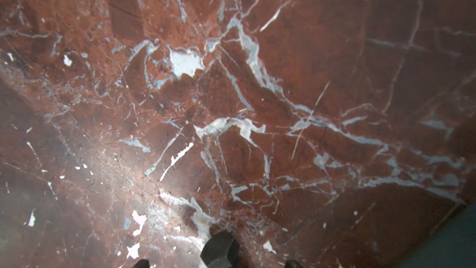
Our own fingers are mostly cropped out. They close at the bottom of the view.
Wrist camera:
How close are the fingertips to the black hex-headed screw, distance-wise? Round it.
1 cm
